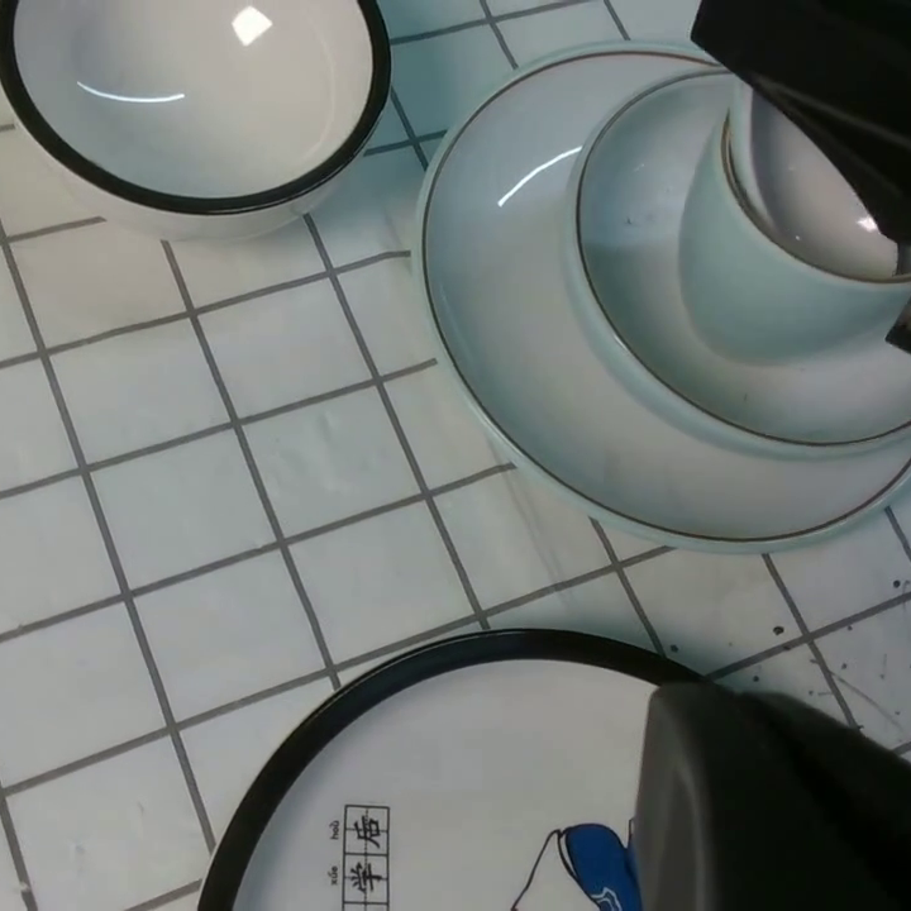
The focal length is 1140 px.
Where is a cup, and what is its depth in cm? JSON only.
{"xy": [781, 308], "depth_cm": 32.1}
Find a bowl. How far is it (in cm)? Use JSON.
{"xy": [195, 103], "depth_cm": 36.1}
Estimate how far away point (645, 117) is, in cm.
35.1
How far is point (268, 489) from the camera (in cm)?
33.9
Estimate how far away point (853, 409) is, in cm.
35.6
